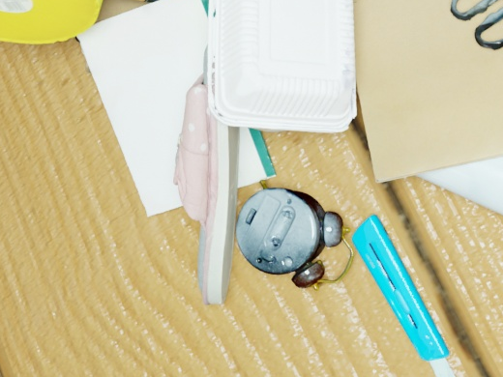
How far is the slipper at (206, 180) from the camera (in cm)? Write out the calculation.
Edge pixels: (204, 55), (204, 303)
Real size parallel to the image plane ≈ 23.8 cm
Size in the image = 303 − 55 = 248 px
Focal length ≈ 890 px
Distance = focal length × real size / size in the image = 890 × 23.8 / 248 = 85.4 cm
